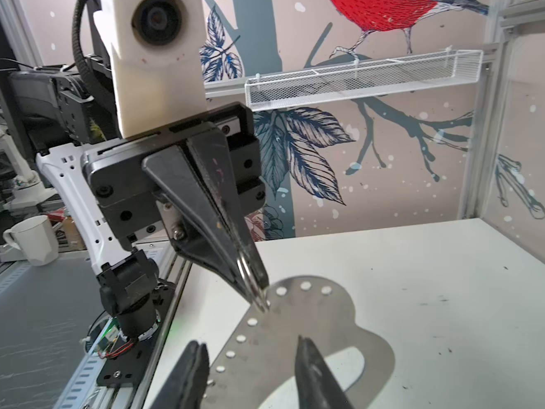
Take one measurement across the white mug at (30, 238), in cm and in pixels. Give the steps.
Real size ≈ 12.3 cm
Edge pixels: (22, 221), (44, 264)
Size in the image = √((44 - 22)² + (264 - 221)²) = 48 px
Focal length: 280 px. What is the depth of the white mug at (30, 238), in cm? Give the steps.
Distance from the camera = focal length × real size / size in the image = 280 × 12.3 / 48 = 71.8 cm
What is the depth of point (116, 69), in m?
0.12
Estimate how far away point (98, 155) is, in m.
0.14
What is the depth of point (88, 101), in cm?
23.6
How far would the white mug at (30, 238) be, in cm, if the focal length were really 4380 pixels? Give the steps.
Distance from the camera = focal length × real size / size in the image = 4380 × 12.3 / 48 = 1122.4 cm
